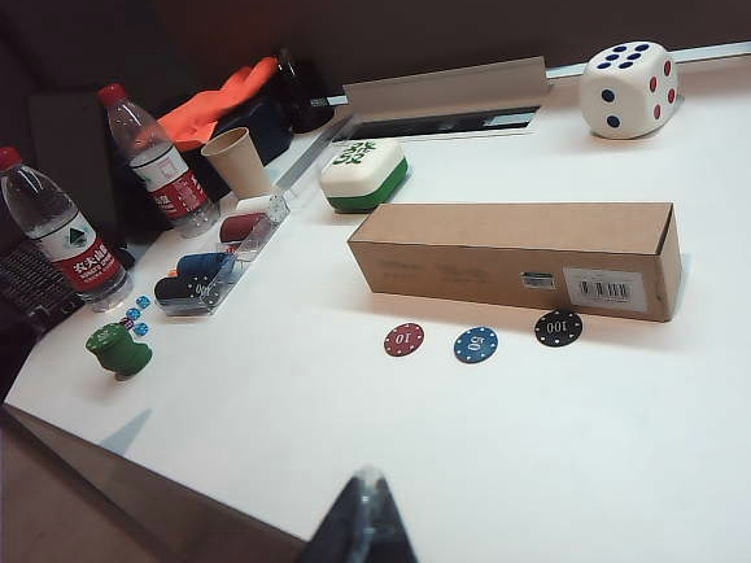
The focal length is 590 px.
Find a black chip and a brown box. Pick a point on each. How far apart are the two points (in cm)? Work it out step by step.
Black chip: pixel (557, 328), depth ~ 48.3 cm
Brown box: pixel (519, 258), depth ~ 48.2 cm
Difference in the image plane ~ 6.5 cm
Depth difference = 48.3 - 48.2 = 0.1 cm
Total distance = sqrt(difference in the image plane**2 + depth difference**2) = sqrt(6.5**2 + 0.1**2) = 6.5 cm
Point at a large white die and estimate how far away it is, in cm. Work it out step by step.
Pixel: (628, 90)
Opposite edges: (580, 90), (681, 90)
Apparent span = 681 - 580 = 101 px
True span ~ 11.6 cm
Distance from the camera = focal length * true span / apparent span = 590 * 11.6 / 101 = 67.8 cm
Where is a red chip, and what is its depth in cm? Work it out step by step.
Pixel: (404, 339)
Opposite edges: (383, 348), (423, 332)
Apparent span = sqrt((423 - 383)**2 + (348 - 332)**2) = 43 px
True span ~ 3.9 cm
Distance from the camera = focal length * true span / apparent span = 590 * 3.9 / 43 = 53.5 cm
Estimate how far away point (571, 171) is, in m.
0.659
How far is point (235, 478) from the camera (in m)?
0.480
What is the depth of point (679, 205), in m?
0.553
